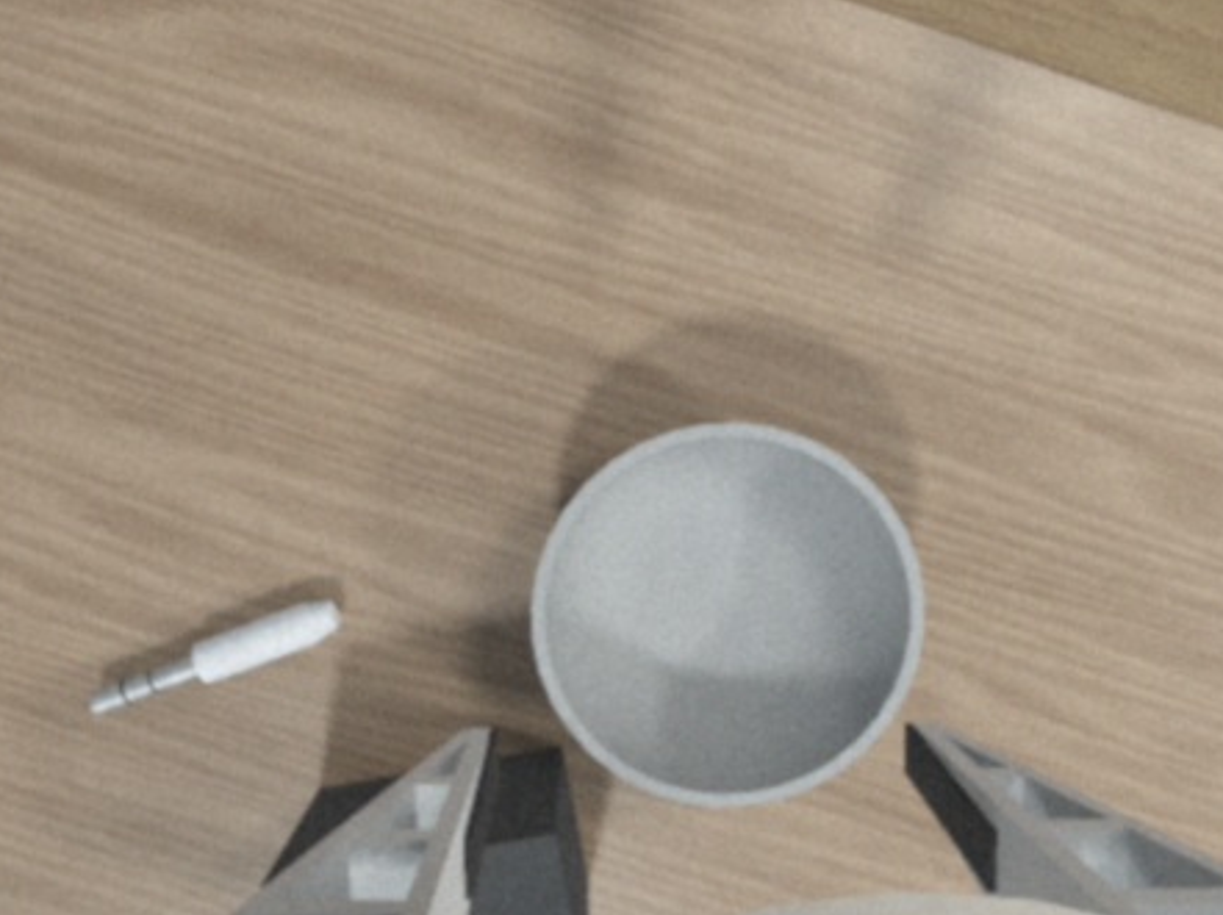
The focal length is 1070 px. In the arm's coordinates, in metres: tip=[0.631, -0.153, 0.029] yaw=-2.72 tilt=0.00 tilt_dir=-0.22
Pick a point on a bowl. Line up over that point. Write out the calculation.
Bowl: at (727, 614)
Where the gripper would land: (663, 598)
Offset right in the image ≈ 0.017 m
Offset up in the image ≈ -0.004 m
Image right, in the arm's axes = (cos(yaw), sin(yaw)) = (cos(-2.72), sin(-2.72)) = (-0.912, -0.409)
Image up, in the arm's axes = (-sin(yaw), cos(yaw)) = (0.409, -0.912)
Move = offset right × image right + offset up × image up = 0.017 × (-0.912, -0.409) + (-0.004) × (0.409, -0.912) = (-0.017, -0.003) m
New position = tip + move = (0.631, -0.153) + (-0.017, -0.003) = (0.614, -0.156) m
Distance to move = √((-0.017)² + (-0.003)²) = 0.017 m
Lined up to begin with (within 0.02 m)? 0.017 < 0.02, so yes
